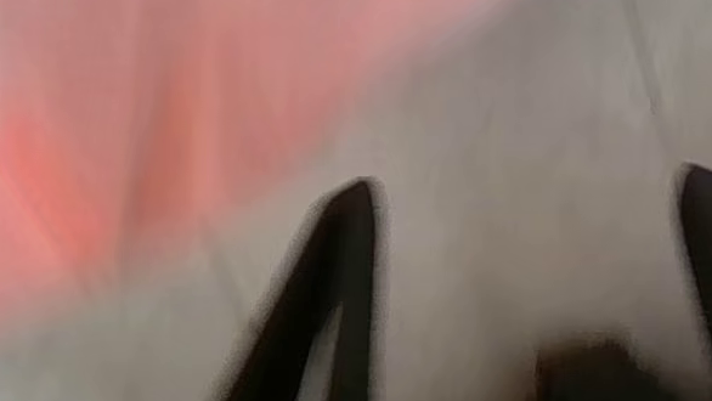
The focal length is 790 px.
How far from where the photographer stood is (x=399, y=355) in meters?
0.54

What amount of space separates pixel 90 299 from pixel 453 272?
234 millimetres

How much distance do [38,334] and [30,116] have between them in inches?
5.49

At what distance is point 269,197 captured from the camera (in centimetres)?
51.8

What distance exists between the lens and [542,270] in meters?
0.53

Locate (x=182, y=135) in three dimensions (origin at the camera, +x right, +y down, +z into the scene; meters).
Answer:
(-0.104, -0.040, 0.509)

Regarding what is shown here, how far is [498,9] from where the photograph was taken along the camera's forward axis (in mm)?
495

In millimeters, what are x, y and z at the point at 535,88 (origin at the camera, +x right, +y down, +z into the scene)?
(117, -73, 505)

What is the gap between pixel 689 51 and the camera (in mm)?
501

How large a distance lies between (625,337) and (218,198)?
294 mm

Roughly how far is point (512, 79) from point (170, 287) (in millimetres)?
257

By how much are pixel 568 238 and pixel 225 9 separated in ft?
0.86

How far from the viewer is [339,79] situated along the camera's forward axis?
50.3 cm

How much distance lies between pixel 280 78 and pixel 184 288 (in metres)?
0.15

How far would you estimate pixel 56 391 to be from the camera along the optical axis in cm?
54.2

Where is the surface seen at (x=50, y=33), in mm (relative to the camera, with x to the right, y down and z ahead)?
(-176, -97, 496)

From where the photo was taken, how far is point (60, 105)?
504 mm

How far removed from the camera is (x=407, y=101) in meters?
0.51
